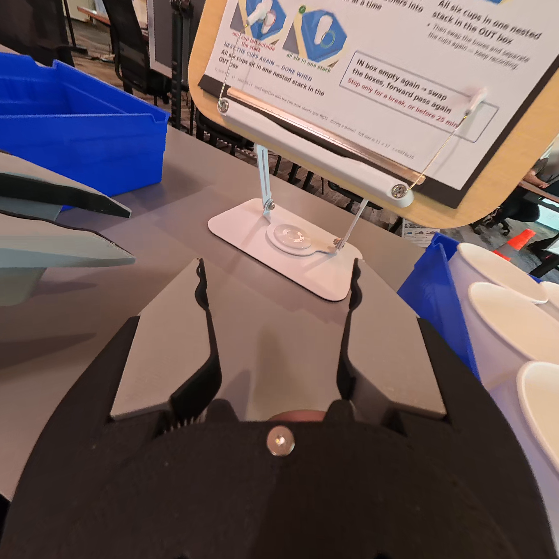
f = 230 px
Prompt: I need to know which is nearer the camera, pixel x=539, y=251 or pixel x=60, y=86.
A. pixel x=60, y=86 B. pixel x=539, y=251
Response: A

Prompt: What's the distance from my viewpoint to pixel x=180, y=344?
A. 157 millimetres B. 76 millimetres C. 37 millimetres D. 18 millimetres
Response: B

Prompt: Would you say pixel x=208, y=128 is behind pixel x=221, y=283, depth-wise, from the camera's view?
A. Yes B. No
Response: A

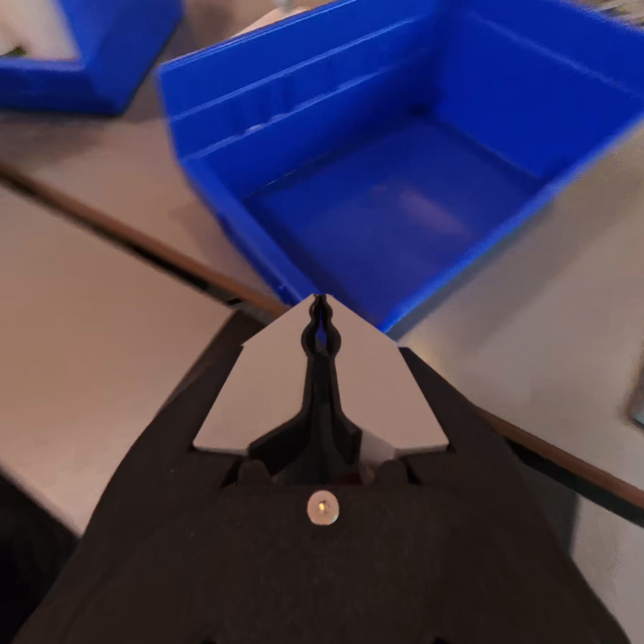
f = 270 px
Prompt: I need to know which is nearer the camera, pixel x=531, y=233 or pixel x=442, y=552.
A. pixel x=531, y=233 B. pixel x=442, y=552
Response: B

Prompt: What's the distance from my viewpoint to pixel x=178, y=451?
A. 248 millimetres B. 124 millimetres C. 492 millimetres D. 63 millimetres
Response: D

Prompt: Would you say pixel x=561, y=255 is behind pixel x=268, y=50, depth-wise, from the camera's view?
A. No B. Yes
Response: B

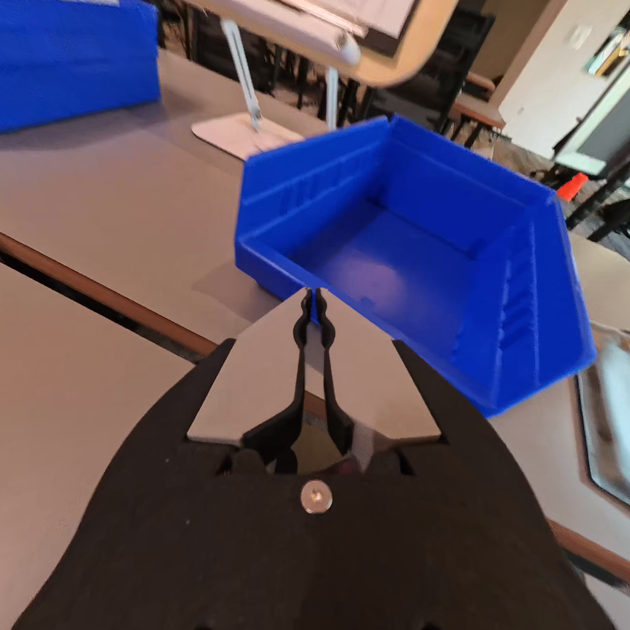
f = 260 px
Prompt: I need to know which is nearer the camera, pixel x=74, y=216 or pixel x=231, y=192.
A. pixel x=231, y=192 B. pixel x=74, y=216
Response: B

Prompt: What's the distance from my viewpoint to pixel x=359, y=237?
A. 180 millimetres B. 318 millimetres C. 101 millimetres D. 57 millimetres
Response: B

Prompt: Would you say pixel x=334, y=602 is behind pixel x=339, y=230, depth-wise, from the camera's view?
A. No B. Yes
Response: A

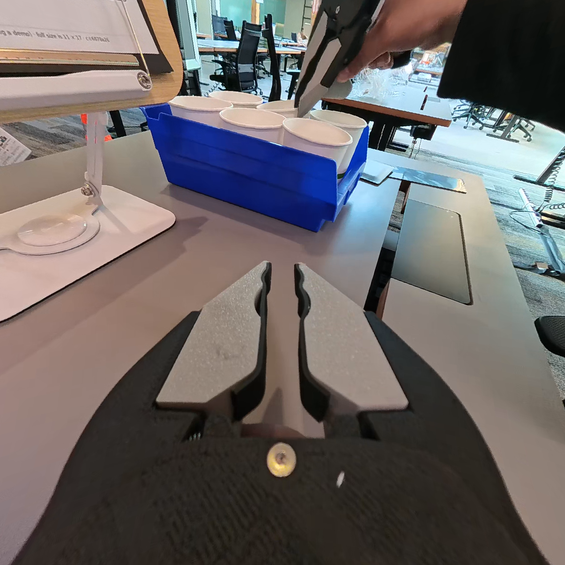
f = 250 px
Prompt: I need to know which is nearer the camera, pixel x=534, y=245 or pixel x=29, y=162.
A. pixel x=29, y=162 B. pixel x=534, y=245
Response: A

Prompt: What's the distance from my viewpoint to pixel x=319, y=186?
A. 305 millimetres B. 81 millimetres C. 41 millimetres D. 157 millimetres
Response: A

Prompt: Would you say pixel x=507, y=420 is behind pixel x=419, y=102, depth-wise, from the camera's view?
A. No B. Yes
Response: A

